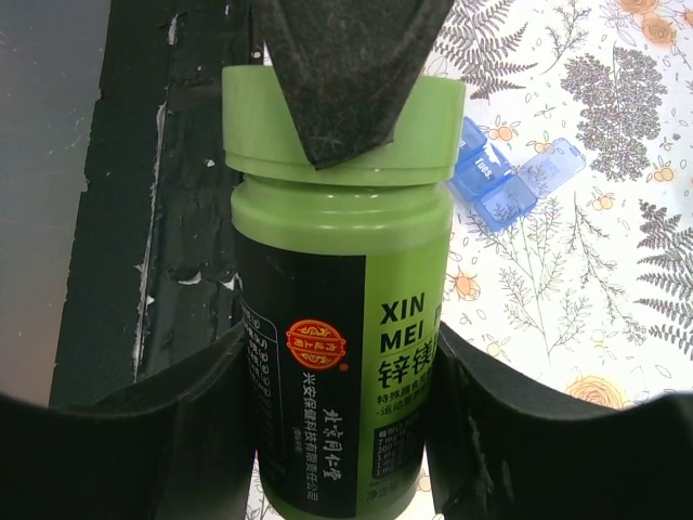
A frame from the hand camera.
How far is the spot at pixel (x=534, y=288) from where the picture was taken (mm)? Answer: About 307 millimeters
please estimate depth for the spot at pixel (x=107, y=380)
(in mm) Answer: About 282 millimeters
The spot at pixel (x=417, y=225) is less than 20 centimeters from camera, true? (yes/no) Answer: Yes
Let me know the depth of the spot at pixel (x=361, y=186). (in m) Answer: About 0.074 meters
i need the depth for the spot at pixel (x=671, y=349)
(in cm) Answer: About 29.8 centimeters
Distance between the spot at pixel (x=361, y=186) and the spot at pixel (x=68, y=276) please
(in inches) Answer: About 11.9 inches
